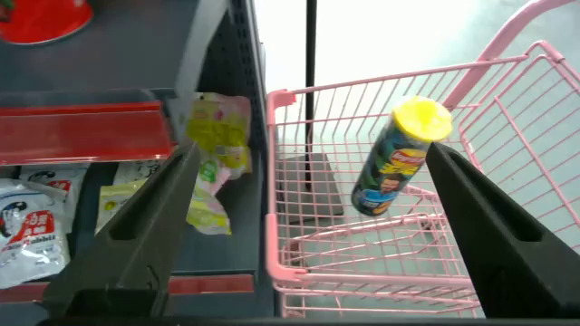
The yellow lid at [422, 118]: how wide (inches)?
Around 2.3 inches, I'd say.
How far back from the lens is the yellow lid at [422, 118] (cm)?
The yellow lid at [422, 118] sits about 31.4 centimetres away.
